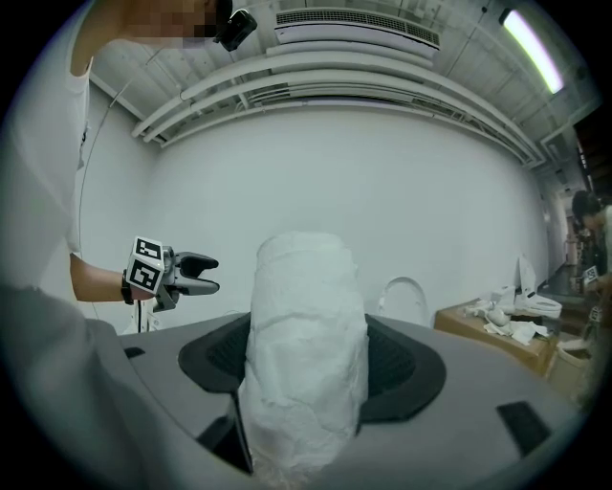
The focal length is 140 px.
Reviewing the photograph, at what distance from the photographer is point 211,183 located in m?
1.116

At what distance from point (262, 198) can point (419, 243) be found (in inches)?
48.28

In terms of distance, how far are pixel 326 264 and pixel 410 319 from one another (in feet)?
3.333

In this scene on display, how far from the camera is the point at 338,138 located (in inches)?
41.31

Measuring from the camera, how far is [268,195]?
3.418 ft

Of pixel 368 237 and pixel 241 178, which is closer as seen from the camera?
pixel 368 237

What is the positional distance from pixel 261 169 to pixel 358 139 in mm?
855

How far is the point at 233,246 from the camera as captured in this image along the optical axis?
1.031m

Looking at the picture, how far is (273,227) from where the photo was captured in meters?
1.014

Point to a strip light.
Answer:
(531, 37)

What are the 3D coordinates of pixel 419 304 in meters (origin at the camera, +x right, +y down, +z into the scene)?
(0.697, 0.385, 0.732)

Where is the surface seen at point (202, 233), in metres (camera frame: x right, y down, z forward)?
(-0.902, -0.080, 1.070)

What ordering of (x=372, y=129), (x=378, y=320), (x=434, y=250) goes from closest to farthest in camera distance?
(x=378, y=320)
(x=434, y=250)
(x=372, y=129)

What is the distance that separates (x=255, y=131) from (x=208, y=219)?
937 mm

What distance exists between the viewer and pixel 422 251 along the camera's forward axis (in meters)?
0.908

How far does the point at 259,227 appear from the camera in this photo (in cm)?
102.5

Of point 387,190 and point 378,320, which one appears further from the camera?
point 387,190

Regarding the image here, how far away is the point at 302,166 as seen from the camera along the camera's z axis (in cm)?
104.4
